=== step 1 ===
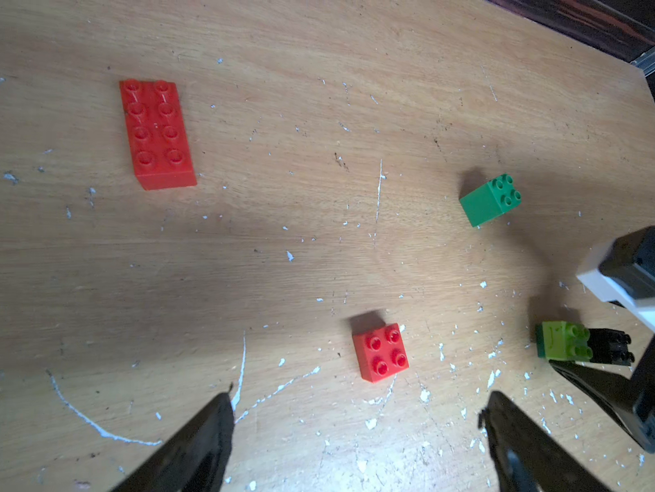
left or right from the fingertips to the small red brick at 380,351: right
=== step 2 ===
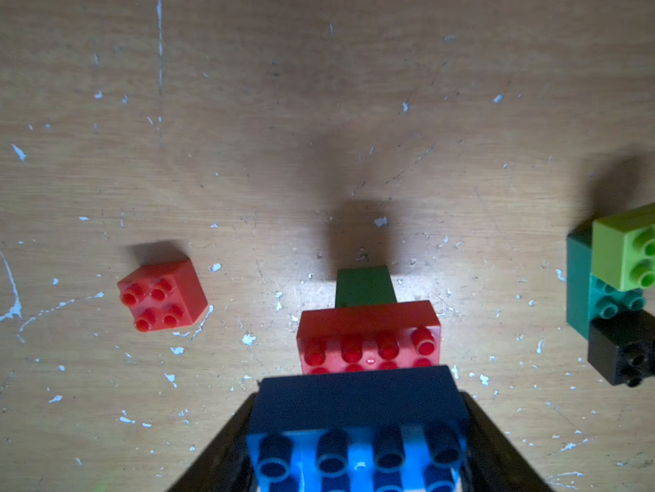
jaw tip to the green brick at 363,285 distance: 67 millimeters
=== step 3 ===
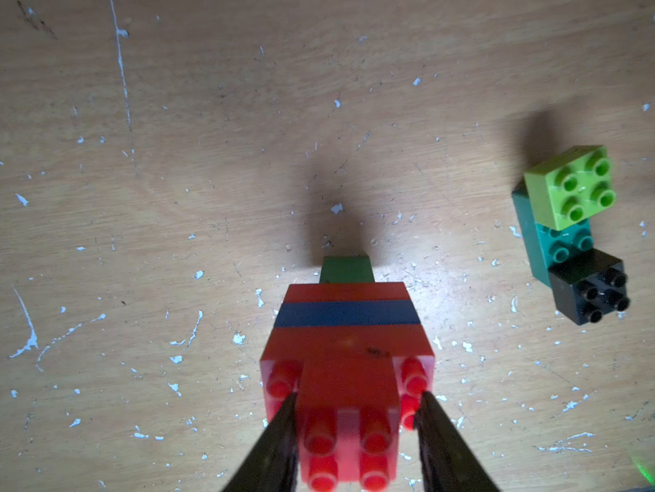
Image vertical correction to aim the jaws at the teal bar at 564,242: up
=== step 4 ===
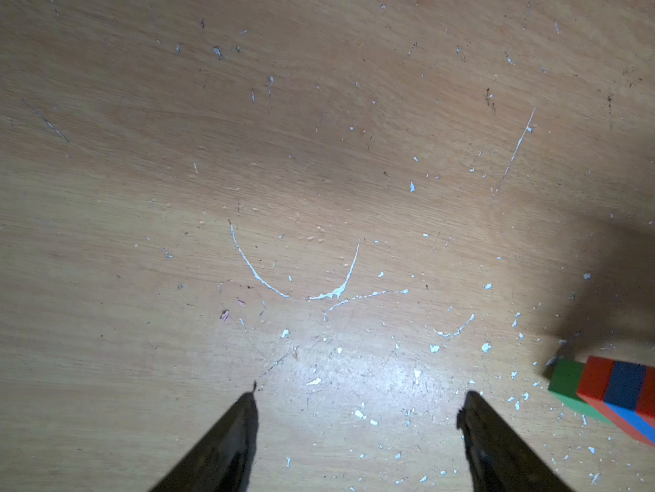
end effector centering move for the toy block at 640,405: right: 199 millimeters and down: 88 millimeters
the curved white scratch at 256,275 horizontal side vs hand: left
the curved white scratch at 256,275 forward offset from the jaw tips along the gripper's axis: 117 millimeters
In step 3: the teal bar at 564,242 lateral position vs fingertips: right: 132 millimeters
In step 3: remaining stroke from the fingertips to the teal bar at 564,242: 93 millimeters
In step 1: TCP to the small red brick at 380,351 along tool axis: 85 millimeters
